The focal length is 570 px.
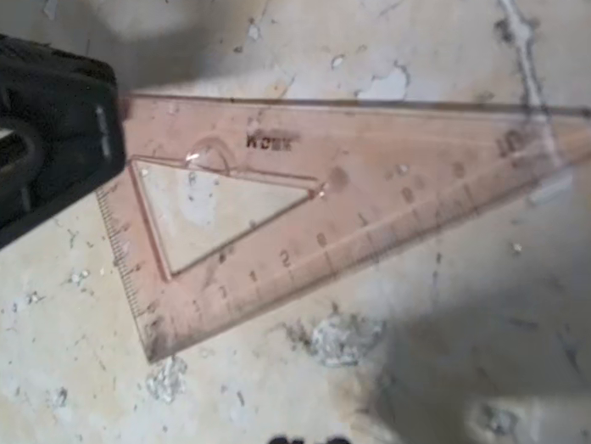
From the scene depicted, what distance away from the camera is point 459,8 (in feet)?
0.30

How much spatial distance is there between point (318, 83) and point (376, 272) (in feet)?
0.12

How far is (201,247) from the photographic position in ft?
0.44

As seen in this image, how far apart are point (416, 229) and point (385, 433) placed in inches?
1.47

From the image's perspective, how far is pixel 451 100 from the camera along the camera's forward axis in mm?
95

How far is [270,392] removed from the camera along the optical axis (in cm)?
12.9

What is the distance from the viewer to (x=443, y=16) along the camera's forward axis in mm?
93

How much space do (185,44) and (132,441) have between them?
0.10 m

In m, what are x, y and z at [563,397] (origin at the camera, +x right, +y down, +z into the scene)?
(0.042, 0.025, 0.092)

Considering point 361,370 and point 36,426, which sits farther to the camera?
point 36,426

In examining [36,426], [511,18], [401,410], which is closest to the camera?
[511,18]

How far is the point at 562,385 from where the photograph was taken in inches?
3.62

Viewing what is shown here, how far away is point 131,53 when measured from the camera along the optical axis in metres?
0.14

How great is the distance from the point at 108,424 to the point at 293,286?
0.261 feet

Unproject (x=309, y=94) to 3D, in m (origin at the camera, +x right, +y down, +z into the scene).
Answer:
(0.003, -0.024, 0.111)

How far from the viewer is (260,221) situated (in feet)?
0.40

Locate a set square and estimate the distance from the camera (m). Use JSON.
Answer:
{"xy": [386, 168], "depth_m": 0.104}

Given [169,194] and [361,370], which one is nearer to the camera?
[361,370]
